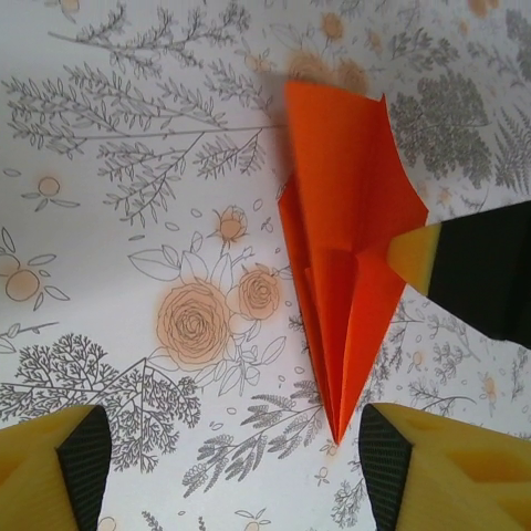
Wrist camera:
(1) Relative to where the hand is now, is the orange paper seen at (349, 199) left or right?
Solution: right
(2) Given the gripper's current pointing direction, how far ahead of the fingertips is the orange paper? Report lengths in cm. Leave out the unit.
Solution: 17.5
